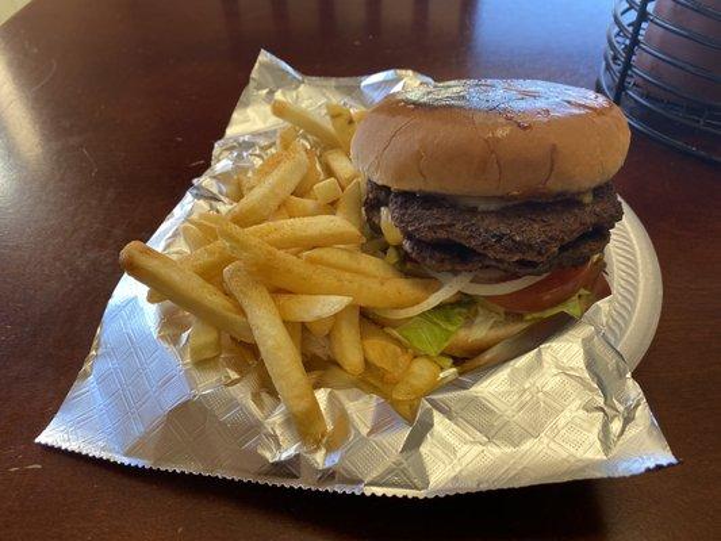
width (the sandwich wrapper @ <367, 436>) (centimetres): 23.2
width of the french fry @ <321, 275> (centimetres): 1.2
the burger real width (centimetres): 11.5
